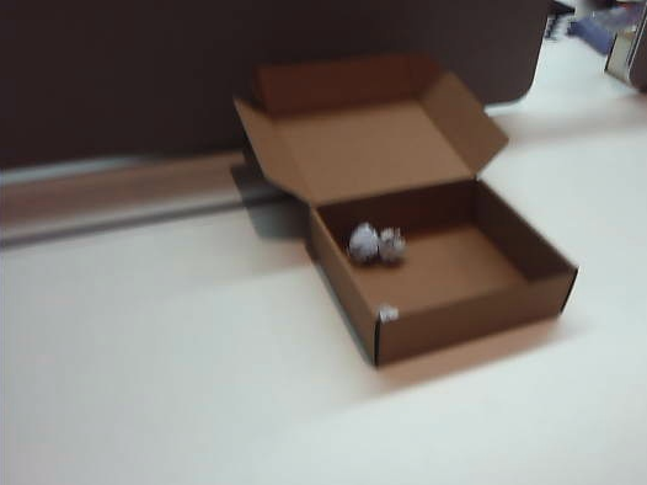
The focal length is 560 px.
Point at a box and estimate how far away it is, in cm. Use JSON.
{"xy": [380, 140], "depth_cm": 67.0}
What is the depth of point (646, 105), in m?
0.971
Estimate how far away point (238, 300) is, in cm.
55.2
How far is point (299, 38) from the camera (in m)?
0.694
